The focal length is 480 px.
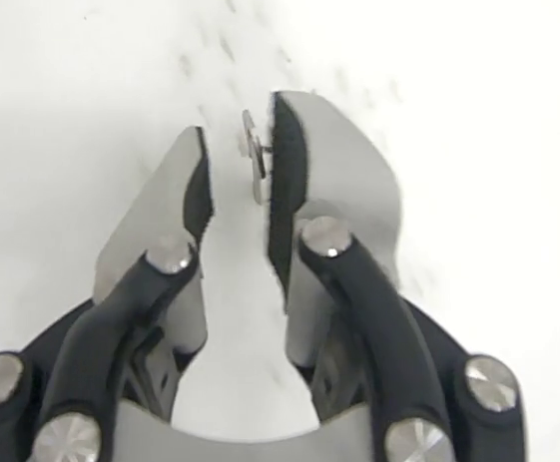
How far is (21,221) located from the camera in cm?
12.6

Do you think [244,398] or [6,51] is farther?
[244,398]

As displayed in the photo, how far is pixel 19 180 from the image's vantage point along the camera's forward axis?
0.124m

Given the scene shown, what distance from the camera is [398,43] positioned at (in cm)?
15.2

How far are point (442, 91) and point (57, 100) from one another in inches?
4.85

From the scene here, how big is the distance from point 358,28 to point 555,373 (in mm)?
146

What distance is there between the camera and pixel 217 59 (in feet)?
0.446

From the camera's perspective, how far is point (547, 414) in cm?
19.7

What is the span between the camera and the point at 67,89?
12.5cm

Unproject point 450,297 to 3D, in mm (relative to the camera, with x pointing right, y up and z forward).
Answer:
(59, -22, 175)

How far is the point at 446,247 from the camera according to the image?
17.1 centimetres

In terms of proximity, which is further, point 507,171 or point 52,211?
point 507,171

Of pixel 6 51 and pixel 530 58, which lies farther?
pixel 530 58

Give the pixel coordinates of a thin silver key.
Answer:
[255,148]

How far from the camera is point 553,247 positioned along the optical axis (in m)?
0.186

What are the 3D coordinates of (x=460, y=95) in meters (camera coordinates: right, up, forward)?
(0.063, 0.046, 0.162)

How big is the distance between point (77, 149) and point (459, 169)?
0.124 m

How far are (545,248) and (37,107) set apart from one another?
0.586ft
